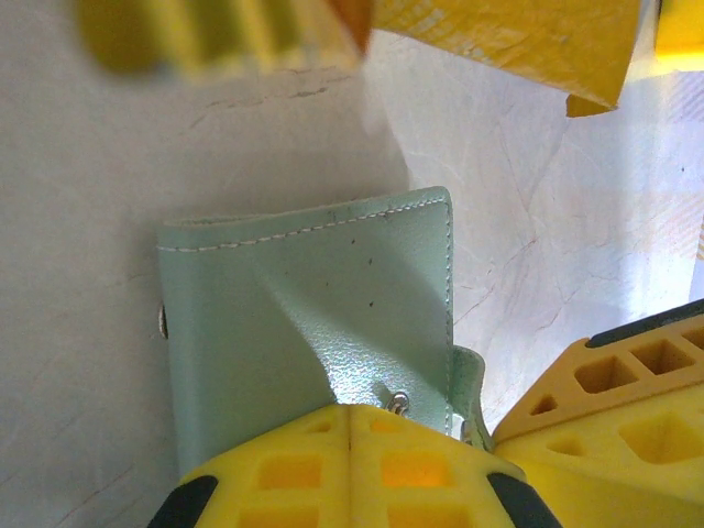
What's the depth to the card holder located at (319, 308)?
8.2 cm

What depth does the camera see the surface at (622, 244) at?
27.7 cm

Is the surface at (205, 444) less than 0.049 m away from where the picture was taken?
No

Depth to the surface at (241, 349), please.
7.1 cm

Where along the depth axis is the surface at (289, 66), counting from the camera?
8.5 cm

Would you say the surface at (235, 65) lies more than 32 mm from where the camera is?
Yes

